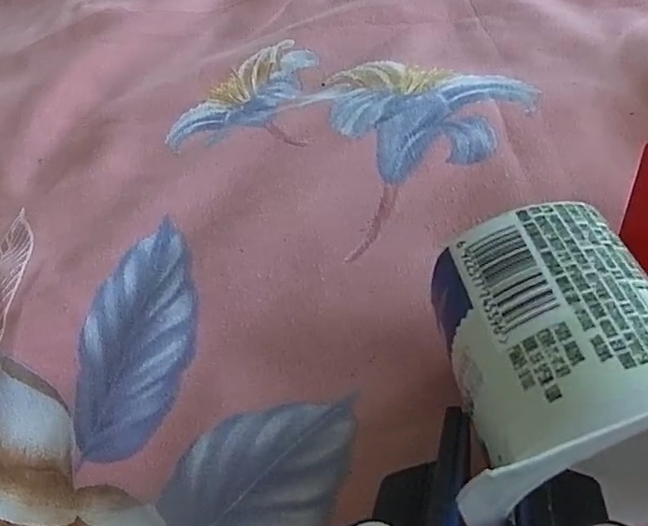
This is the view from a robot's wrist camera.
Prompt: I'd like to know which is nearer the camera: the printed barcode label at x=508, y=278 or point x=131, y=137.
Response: Should be the printed barcode label at x=508, y=278.

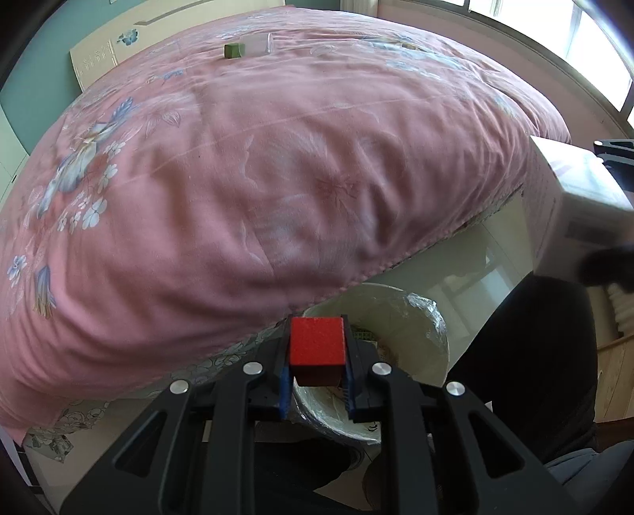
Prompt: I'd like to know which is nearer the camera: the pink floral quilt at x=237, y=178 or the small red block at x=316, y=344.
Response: Should be the small red block.

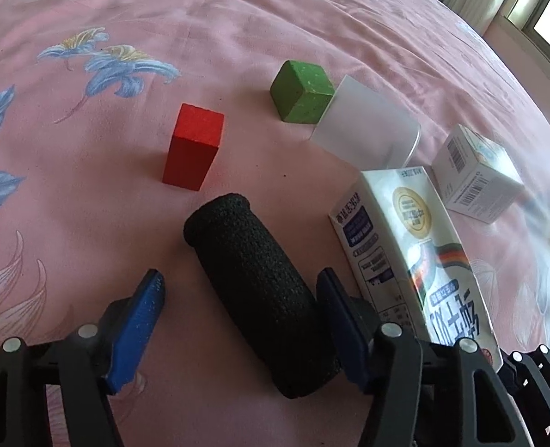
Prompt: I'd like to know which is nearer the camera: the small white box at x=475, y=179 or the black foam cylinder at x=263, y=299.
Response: Should be the black foam cylinder.

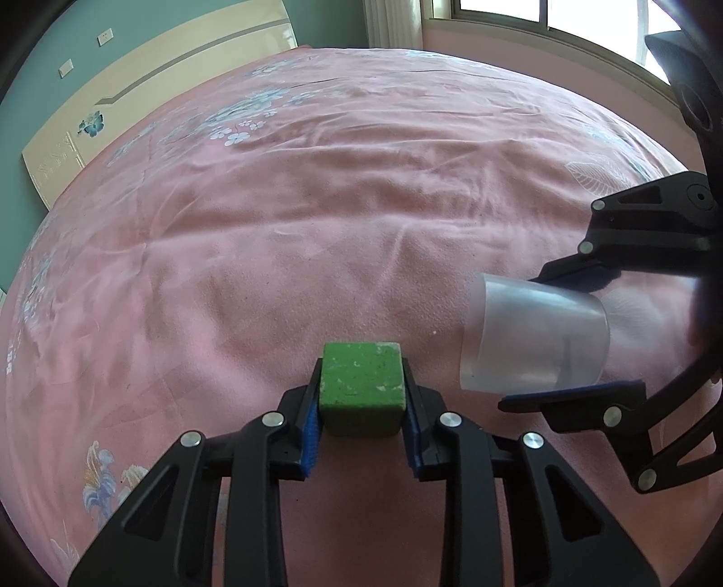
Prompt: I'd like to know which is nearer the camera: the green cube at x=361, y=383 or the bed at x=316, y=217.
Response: Should be the green cube.

